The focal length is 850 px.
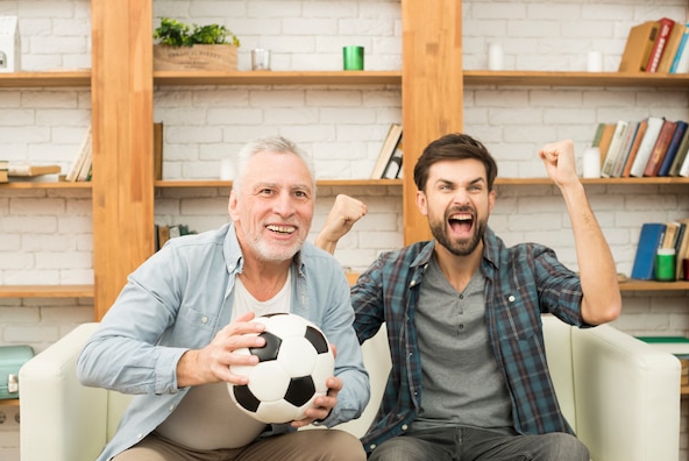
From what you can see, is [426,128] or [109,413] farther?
[426,128]

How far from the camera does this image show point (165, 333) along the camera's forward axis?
2.15m

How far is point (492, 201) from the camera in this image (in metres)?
2.66

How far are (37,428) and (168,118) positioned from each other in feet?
6.77

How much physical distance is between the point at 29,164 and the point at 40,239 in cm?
41

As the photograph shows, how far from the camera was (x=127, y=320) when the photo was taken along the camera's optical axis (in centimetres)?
198

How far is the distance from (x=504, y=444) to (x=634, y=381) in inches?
15.6

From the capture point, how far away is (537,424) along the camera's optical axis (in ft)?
7.88

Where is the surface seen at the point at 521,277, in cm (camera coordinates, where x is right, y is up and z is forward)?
(53, -14, 254)

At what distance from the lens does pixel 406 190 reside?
11.9 ft

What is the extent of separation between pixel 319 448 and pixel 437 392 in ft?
1.79

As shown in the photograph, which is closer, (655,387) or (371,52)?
(655,387)

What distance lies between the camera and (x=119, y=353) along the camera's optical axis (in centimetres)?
190

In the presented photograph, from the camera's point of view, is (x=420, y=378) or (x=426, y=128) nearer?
(x=420, y=378)

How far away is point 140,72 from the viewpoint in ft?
11.6

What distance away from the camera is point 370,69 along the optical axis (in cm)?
397

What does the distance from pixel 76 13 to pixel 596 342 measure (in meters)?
2.74

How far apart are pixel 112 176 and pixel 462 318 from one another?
1762 millimetres

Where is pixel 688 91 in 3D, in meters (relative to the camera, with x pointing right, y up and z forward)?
(1.65, 0.67, 4.05)

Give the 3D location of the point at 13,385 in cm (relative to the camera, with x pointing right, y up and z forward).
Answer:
(-138, -65, 354)

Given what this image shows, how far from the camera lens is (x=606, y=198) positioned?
4.09 metres
